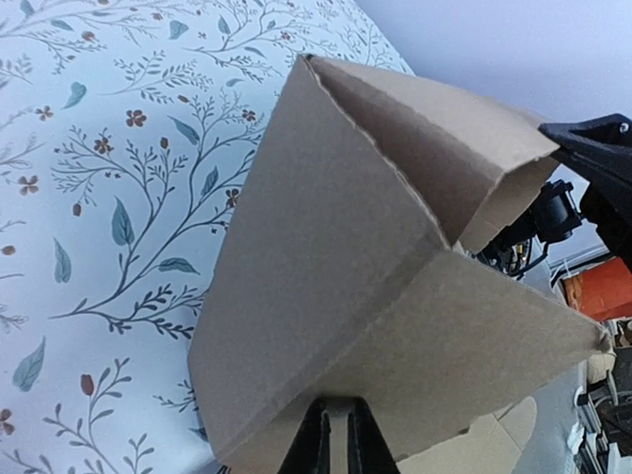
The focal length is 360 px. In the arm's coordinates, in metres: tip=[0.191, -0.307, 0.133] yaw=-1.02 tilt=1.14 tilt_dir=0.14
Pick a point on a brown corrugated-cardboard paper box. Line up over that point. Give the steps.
Brown corrugated-cardboard paper box: pixel (347, 290)
Going straight down, the gripper lands at: (231, 414)
Offset right in the picture ≈ -0.025 m (measured in the arm's xy plane; from this camera angle, the point appears right of the landing spot)
Offset up in the picture ≈ 0.024 m
Picture right, in the arm's axes = (cos(yaw), sin(yaw)) = (cos(-1.02), sin(-1.02)) = (0.523, -0.852)
Picture up, in the arm's axes = (-sin(yaw), cos(yaw)) = (0.852, 0.523)
Move = offset right × picture right + offset up × picture up = -0.025 × (0.523, -0.852) + 0.024 × (0.852, 0.523) = (0.007, 0.034) m
New position = tip + move = (0.191, -0.307) + (0.007, 0.034) = (0.198, -0.273) m
Distance to move = √(0.007² + 0.034²) = 0.035 m
Lined up before moving (within 0.02 m)? 0.035 ≥ 0.02, so no
